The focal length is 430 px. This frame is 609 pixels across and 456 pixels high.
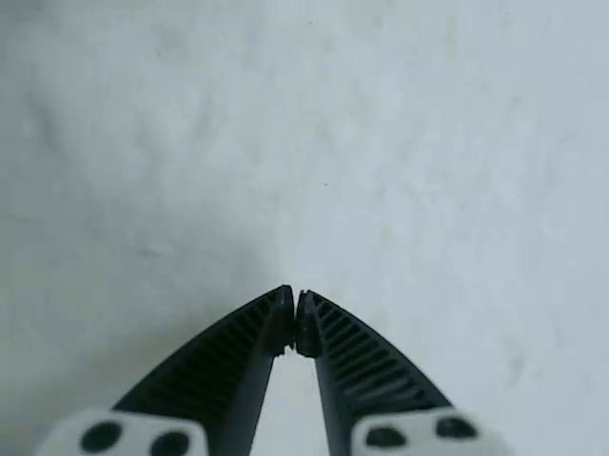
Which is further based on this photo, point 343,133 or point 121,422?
point 343,133

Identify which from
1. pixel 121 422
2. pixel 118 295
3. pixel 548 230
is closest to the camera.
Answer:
pixel 121 422

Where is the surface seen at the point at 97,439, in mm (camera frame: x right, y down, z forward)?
(-37, 36, 74)

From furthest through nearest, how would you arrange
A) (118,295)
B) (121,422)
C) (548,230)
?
(548,230)
(118,295)
(121,422)

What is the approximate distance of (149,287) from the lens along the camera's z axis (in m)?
0.147

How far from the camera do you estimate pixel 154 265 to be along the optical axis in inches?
5.82

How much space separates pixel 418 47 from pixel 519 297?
123 mm

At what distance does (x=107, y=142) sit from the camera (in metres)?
0.145

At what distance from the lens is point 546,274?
8.17 inches

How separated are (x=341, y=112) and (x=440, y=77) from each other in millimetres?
51

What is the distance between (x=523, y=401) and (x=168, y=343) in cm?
16.7

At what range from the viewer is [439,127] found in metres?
0.189

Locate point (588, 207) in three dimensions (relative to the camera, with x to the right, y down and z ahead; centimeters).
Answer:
(13.7, -1.0, 21.6)

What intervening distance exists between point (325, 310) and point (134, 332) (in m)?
0.069

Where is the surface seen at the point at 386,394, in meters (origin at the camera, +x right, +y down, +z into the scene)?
(0.015, 0.035, 0.089)

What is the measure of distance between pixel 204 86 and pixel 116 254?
6.7 cm

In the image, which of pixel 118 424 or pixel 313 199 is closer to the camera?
pixel 118 424

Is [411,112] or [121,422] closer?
[121,422]

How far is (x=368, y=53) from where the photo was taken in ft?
0.580

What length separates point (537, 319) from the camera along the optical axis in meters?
0.206

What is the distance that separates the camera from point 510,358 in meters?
0.202

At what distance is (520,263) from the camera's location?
0.202m

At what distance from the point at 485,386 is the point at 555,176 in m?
0.106
